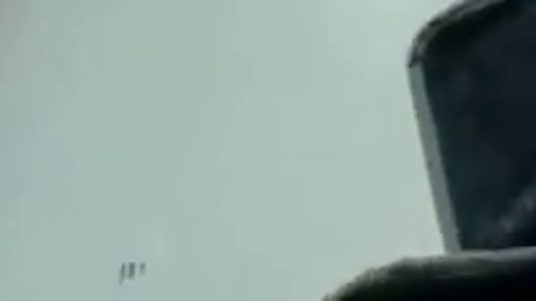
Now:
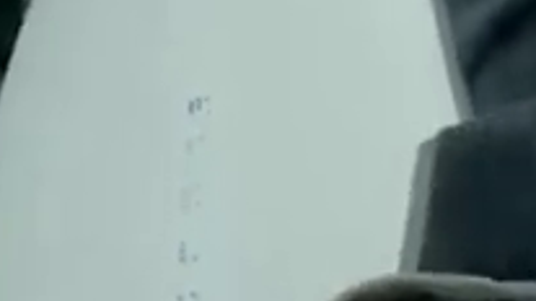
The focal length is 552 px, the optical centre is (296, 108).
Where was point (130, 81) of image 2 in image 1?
[52, 213]
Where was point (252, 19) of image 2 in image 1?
[196, 170]
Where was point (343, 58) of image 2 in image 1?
[310, 250]
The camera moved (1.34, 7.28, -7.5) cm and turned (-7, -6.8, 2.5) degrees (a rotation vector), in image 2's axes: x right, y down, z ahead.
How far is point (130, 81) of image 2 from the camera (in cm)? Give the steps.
Same point in image 1: (52, 213)
Lens distortion: too large to triangulate
Depth by eye ≈ 55.6 cm
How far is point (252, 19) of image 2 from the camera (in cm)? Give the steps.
Same point in image 1: (196, 170)
Lens distortion: small
Corrected for the turn = (196, 170) rotated by (7, 6.8, -2.5) degrees = (264, 105)
Shift in y = 105 - 19 = 86 px
Pixels from centre = 105 - 108 = -3 px
Depth = (focal length * move down - pixels from centre * move ahead) / shift = (552 * 7.28 - (-3) * (-7.5)) / 86 = (4018.56 - 22.5) / 86 = 3996.06 / 86 = 46.5 cm
